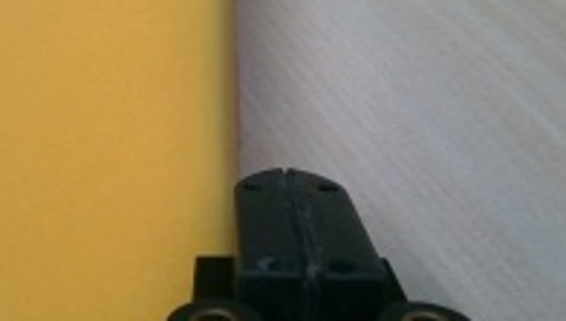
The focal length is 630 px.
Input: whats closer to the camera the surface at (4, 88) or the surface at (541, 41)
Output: surface at (4, 88)
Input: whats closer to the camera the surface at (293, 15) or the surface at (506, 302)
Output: surface at (506, 302)
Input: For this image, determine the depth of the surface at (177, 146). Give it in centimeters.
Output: 11.1
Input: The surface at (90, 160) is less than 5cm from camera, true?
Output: Nope
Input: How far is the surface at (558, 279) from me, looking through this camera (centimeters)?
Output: 12.7
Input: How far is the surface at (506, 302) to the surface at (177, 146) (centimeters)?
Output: 7.1
